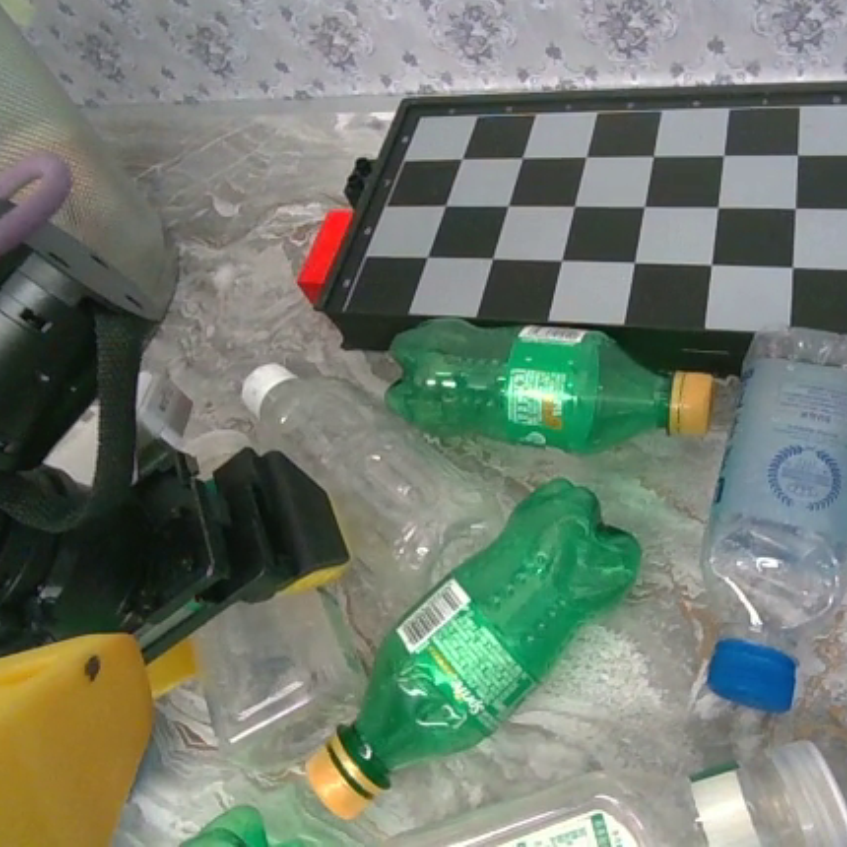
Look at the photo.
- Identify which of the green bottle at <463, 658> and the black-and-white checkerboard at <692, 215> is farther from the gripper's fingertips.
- the black-and-white checkerboard
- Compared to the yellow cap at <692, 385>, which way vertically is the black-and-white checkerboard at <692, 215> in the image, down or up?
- up
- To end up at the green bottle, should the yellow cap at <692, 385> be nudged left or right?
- left
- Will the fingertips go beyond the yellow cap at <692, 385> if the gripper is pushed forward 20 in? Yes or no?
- yes
